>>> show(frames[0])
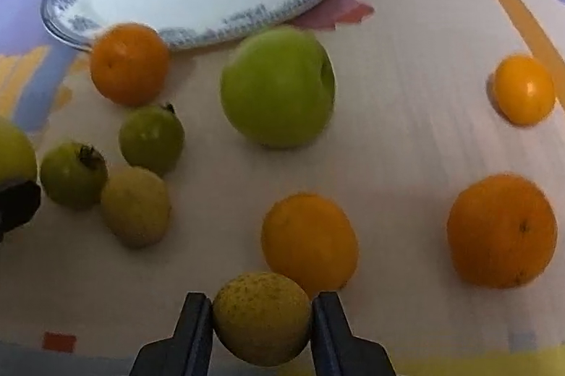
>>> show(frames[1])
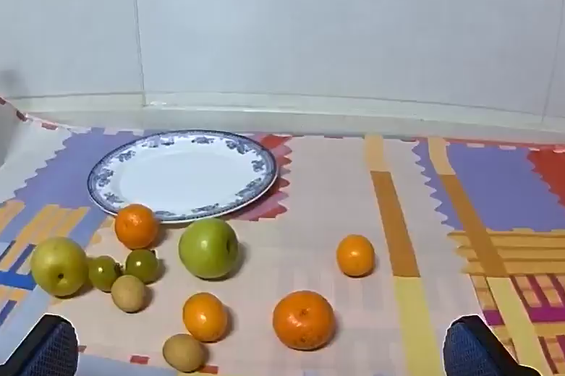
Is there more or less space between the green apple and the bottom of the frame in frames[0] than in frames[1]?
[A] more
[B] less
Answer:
[A] more
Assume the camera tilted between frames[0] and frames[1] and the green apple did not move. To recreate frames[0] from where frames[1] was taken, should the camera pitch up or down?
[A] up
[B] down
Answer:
[B] down
